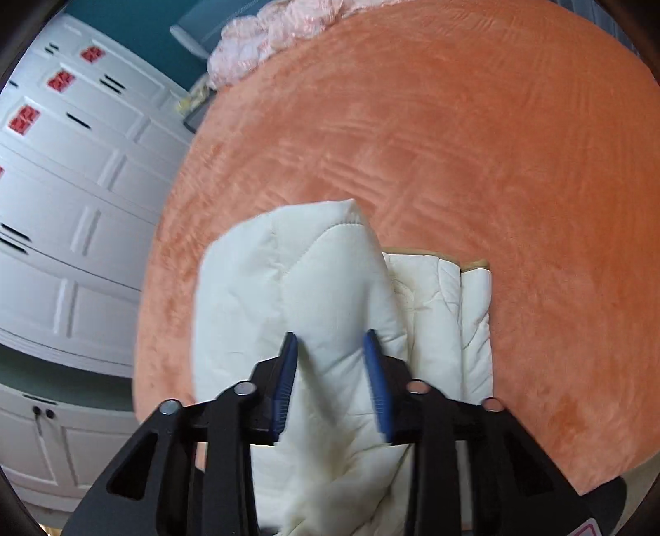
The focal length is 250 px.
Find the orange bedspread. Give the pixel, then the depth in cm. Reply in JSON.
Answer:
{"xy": [495, 144], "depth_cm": 23.4}

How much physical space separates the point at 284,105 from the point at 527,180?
1.865 feet

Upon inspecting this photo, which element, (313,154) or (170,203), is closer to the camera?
(313,154)

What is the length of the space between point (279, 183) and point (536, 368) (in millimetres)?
440

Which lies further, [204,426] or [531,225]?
[531,225]

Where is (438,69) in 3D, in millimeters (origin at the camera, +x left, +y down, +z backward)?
(-197, -380, -321)

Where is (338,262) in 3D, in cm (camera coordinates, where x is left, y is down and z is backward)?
(-0.4, -0.7, -11.9)

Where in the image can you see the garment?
[297, 280]

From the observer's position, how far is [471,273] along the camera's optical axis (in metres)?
0.192

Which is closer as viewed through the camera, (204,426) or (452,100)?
(204,426)

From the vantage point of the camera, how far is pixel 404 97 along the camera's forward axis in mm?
334

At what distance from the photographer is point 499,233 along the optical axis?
0.686 ft

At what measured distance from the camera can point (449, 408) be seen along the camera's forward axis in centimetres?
6.4

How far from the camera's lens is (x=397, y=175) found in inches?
11.51

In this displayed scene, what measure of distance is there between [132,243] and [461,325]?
1533 mm

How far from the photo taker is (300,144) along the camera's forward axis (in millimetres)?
425

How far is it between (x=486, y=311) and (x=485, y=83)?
36.6cm

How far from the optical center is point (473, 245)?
0.723 ft

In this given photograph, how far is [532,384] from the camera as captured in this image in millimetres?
152
